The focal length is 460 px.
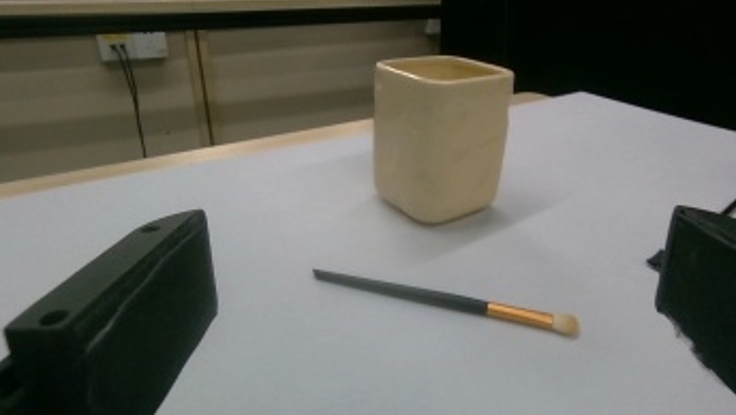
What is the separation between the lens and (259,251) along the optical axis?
313mm

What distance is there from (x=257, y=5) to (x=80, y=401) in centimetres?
117.4

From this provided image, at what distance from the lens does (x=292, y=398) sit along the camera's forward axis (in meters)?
0.21

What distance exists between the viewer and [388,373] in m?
0.22

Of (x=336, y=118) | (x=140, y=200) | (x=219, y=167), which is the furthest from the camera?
(x=336, y=118)

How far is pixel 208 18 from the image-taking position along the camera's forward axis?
1.04m

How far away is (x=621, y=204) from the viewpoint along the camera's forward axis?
0.38 m

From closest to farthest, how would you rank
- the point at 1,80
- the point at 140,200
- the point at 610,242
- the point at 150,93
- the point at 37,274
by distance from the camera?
the point at 37,274
the point at 610,242
the point at 140,200
the point at 1,80
the point at 150,93

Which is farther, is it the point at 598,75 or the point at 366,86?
the point at 366,86

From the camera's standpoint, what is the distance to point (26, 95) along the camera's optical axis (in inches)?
47.20

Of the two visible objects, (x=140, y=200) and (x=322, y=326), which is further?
(x=140, y=200)

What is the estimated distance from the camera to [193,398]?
210mm

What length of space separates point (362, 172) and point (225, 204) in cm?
12.7

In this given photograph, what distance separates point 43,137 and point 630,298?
1.44m

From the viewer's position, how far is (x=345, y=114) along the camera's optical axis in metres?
1.78

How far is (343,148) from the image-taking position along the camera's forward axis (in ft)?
1.58

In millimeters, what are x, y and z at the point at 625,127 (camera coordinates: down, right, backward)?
(-100, 322, -558)

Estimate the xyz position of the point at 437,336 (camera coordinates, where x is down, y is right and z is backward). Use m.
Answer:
(0.068, 0.037, -0.243)

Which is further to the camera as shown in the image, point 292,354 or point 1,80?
point 1,80

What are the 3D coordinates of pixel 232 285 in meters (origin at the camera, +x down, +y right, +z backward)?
(0.046, -0.081, -0.281)

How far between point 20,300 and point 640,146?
22.31 inches

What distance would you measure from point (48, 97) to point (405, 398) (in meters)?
1.37

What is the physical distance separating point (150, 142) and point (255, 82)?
377 millimetres
